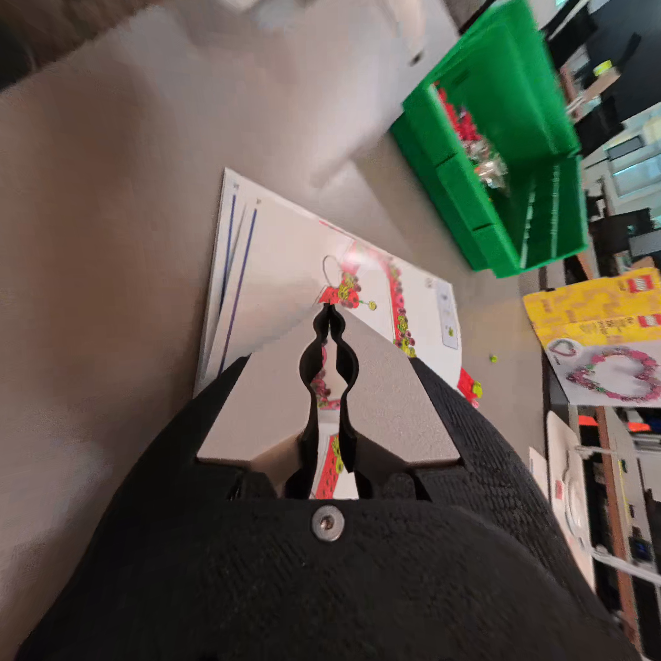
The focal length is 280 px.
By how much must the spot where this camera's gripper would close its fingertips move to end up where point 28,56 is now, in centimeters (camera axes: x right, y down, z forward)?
(-29.3, -25.3, 11.6)

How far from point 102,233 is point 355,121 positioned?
22.2 centimetres

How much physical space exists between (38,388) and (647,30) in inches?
270.67

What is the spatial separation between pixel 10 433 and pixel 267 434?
0.284 ft

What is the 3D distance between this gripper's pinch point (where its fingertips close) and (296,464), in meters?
0.095

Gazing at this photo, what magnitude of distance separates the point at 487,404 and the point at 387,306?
0.594 feet

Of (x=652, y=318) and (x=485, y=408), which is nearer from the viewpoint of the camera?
(x=485, y=408)

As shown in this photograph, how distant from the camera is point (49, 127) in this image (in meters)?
0.107

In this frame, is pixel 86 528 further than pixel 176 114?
No

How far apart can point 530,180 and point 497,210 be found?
73 mm

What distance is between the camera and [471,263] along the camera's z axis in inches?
12.92

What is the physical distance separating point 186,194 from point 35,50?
0.339 meters

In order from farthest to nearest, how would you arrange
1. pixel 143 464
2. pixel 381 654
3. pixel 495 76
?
pixel 495 76 → pixel 143 464 → pixel 381 654

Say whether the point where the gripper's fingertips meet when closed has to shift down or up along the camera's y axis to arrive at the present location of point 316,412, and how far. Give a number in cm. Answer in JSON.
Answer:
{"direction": "down", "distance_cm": 3.6}

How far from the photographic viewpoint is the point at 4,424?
0.087m

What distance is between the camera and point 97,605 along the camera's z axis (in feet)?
0.136

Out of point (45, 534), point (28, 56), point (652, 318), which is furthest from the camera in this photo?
point (652, 318)

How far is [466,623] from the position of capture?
0.129 feet

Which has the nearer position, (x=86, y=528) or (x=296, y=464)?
(x=296, y=464)

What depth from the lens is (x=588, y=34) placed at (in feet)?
7.193

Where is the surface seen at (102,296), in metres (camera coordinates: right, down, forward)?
(-0.089, -0.013, 0.108)

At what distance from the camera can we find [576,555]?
37.5 cm

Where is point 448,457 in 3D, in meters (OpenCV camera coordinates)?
(0.027, 0.030, 0.065)

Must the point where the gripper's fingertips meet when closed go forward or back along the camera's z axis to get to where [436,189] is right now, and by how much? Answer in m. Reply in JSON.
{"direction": "forward", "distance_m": 0.133}

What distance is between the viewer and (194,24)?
0.513ft

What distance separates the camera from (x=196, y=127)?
14.6cm

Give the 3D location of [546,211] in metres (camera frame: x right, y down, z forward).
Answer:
(0.264, -0.146, 0.340)
